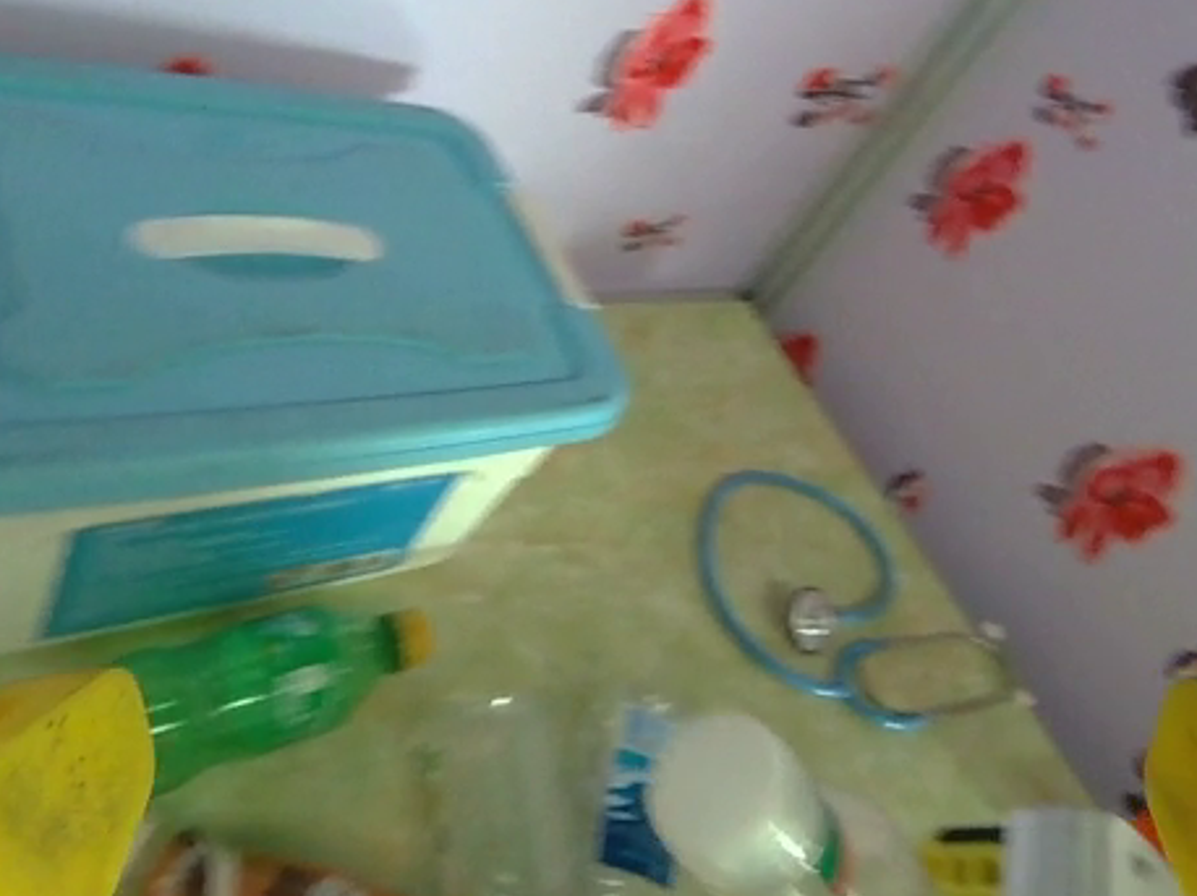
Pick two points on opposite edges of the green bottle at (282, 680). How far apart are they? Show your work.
True span ≈ 5.6 cm
Edges: (264, 618), (299, 736)
Span in pixels = √((299 − 264)² + (736 − 618)²) = 123 px
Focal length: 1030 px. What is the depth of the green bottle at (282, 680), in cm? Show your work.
Depth = focal length × true span / span in pixels = 1030 × 5.6 / 123 = 46.9 cm
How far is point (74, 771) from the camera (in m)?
0.085
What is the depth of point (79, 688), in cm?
8.6
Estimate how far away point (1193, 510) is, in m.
0.763
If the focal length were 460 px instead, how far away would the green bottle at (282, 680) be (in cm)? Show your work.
Depth = focal length × true span / span in pixels = 460 × 5.6 / 123 = 20.9 cm
